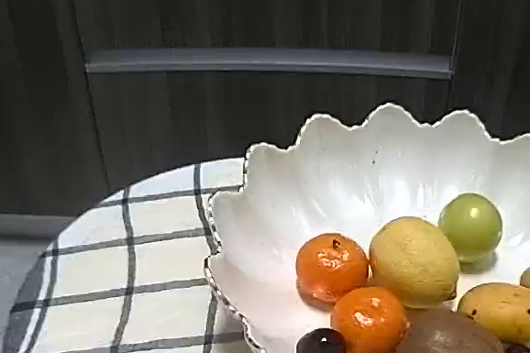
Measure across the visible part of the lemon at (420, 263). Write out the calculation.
True span ≈ 5.7 cm
Opposite edges: (369, 263), (459, 263)
Apparent span = 459 − 369 = 90 px
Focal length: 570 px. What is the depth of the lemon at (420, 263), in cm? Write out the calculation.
Distance = focal length × true span ÷ apparent span = 570 × 5.7 ÷ 90 = 36.1 cm
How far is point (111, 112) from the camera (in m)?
0.94
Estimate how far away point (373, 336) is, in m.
0.32
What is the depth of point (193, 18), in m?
0.83
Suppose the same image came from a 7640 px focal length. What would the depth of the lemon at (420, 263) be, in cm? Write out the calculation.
Distance = focal length × true span ÷ apparent span = 7640 × 5.7 ÷ 90 = 483.9 cm
